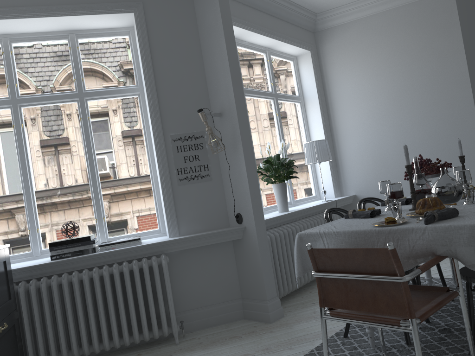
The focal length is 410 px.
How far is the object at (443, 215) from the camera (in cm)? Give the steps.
Endpoints: (423, 219), (458, 210)
Physical size ≈ 18.1 cm
Apparent size = sqrt((458 - 423)^2 + (219 - 210)^2) = 36 px
Depth = focal length * physical size / apparent size = 410 * 18.1 / 36 = 206.1 cm
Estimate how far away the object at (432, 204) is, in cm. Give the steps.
Endpoints: (415, 211), (443, 203)
Physical size ≈ 16.8 cm
Apparent size = sqrt((443 - 415)^2 + (211 - 203)^2) = 29 px
Depth = focal length * physical size / apparent size = 410 * 16.8 / 29 = 237.5 cm
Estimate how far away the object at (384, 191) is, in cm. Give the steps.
Endpoints: (384, 180), (386, 211)
Physical size ≈ 22.0 cm
Apparent size = sqrt((386 - 384)^2 + (211 - 180)^2) = 31 px
Depth = focal length * physical size / apparent size = 410 * 22.0 / 31 = 291.0 cm
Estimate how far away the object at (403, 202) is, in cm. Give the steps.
Endpoints: (381, 202), (411, 201)
Physical size ≈ 23.8 cm
Apparent size = sqrt((411 - 381)^2 + (202 - 201)^2) = 30 px
Depth = focal length * physical size / apparent size = 410 * 23.8 / 30 = 325.3 cm
